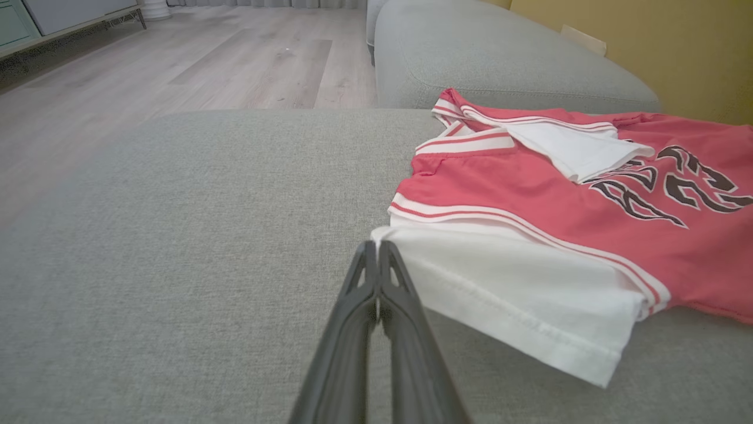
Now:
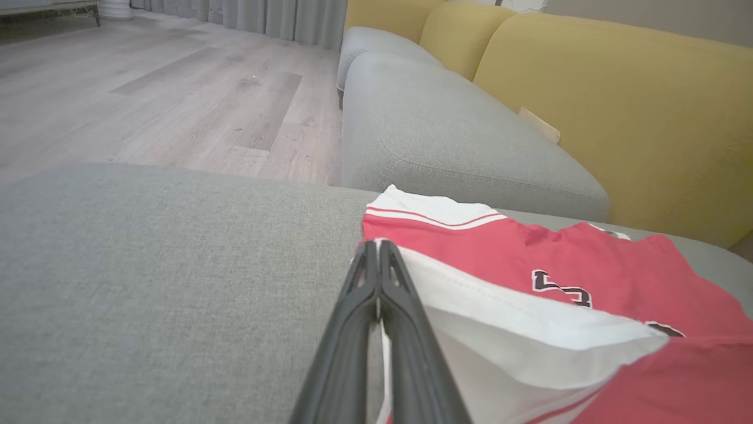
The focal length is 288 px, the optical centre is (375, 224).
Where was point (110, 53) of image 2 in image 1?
[160, 51]
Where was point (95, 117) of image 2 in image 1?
[161, 106]
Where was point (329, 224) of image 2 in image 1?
[366, 123]
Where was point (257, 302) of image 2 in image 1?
[317, 166]
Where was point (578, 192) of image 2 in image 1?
[623, 97]
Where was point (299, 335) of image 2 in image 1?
[349, 182]
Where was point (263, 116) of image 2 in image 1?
[301, 84]
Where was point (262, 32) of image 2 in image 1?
[289, 5]
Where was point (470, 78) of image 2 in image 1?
[506, 6]
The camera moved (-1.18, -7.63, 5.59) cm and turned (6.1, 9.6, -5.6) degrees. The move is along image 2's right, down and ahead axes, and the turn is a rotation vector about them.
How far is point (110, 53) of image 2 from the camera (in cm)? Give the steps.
In image 1: (160, 51)
Lens distortion: too large to triangulate
Depth: about 153.2 cm
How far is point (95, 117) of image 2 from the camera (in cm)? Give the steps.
In image 1: (161, 106)
Lens distortion: too large to triangulate
Depth: about 99.2 cm
